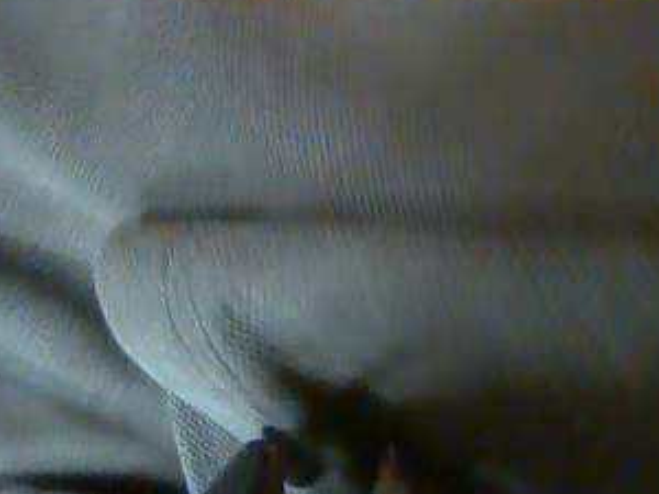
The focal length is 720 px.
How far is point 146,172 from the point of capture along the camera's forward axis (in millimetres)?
109

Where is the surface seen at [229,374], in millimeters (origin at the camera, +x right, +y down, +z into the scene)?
(-14, 18, 104)

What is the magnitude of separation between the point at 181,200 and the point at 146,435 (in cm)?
5.0

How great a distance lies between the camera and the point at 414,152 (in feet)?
0.304

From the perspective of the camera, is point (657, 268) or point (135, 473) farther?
point (135, 473)

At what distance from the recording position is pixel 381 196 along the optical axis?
0.094m

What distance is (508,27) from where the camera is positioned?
3.73 inches

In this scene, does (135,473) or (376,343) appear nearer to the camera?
(376,343)

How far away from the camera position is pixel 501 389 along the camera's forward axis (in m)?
0.090

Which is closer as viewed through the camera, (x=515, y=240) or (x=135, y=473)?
(x=515, y=240)

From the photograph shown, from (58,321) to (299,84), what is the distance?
6.5cm

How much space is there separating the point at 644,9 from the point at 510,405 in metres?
0.053

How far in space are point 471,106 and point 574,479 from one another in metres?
0.049

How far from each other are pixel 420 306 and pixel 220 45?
49mm

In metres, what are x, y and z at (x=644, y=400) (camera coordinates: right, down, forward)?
(0.036, 0.018, 0.083)

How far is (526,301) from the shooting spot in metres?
0.086

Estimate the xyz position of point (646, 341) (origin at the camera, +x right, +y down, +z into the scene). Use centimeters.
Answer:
(3.6, 1.1, 8.1)

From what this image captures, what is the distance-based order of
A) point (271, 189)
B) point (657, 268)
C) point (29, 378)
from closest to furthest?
point (657, 268)
point (271, 189)
point (29, 378)

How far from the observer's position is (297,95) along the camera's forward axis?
3.93 inches

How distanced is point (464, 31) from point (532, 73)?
0.038 ft

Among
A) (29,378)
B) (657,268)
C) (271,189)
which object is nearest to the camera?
(657,268)

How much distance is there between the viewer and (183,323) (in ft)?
0.343

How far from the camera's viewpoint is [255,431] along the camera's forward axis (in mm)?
107
